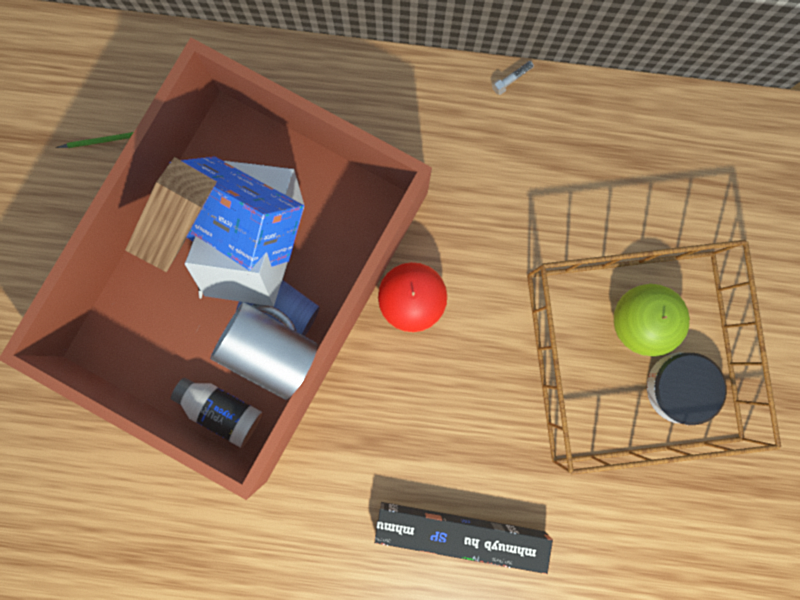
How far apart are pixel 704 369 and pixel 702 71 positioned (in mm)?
707

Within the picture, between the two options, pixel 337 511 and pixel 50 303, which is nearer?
pixel 50 303

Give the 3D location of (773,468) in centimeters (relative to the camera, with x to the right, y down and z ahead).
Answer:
(44.8, 20.2, 88.0)

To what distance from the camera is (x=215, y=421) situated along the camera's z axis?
0.83 metres

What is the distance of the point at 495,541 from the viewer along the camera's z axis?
0.83m

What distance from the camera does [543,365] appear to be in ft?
2.90

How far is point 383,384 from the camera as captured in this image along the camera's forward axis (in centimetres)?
88.8

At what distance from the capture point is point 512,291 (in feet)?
2.95

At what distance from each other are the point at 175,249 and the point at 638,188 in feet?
1.82

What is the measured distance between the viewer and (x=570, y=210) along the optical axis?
0.91 meters

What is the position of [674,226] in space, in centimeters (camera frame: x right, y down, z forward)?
(33.9, -9.1, 90.6)

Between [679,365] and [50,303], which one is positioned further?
[679,365]

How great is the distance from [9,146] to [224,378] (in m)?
0.40

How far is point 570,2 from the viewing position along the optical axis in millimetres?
1142

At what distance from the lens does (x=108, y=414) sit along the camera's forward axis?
76.5cm

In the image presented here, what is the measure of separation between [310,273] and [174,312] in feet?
0.56

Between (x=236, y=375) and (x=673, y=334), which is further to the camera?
(x=236, y=375)
